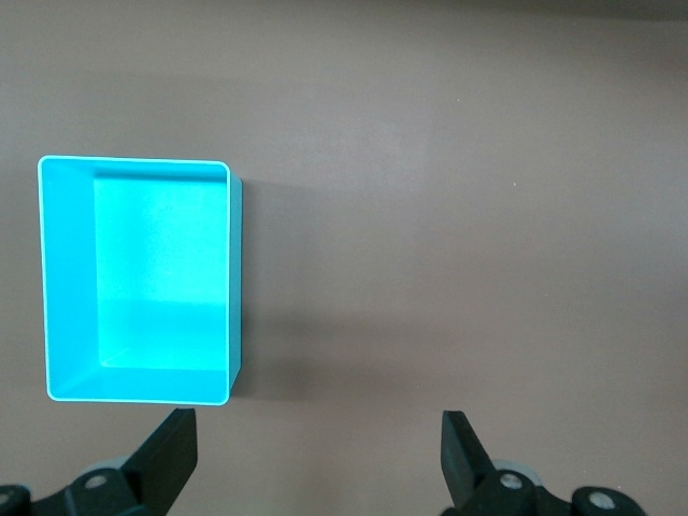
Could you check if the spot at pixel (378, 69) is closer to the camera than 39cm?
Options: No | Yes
No
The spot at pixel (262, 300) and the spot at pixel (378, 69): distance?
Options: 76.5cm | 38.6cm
38.6cm
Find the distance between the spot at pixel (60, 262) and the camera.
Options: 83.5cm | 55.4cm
55.4cm
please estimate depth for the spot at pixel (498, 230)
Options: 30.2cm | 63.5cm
63.5cm
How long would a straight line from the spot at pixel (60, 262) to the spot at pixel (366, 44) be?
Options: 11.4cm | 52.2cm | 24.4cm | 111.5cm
52.2cm
